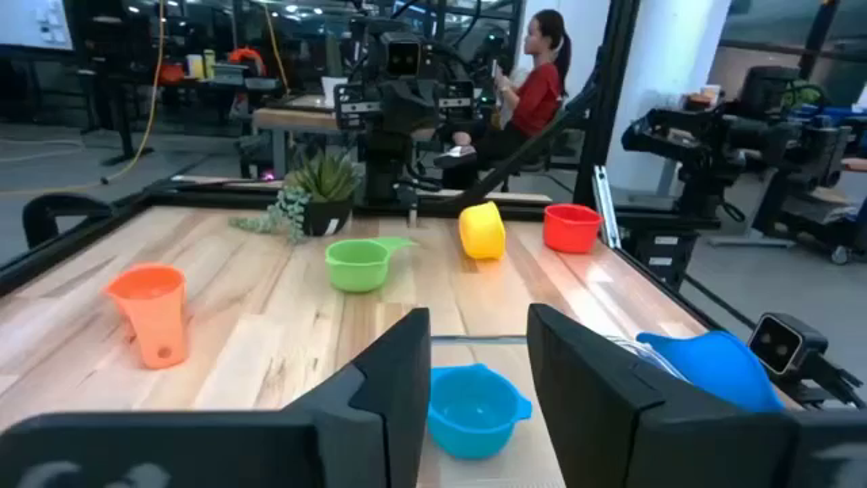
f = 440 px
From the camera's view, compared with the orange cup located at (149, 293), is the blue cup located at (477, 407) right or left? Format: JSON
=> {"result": "right"}
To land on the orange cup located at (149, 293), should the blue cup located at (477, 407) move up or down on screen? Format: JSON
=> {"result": "up"}
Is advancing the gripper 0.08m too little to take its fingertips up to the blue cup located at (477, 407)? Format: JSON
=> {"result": true}
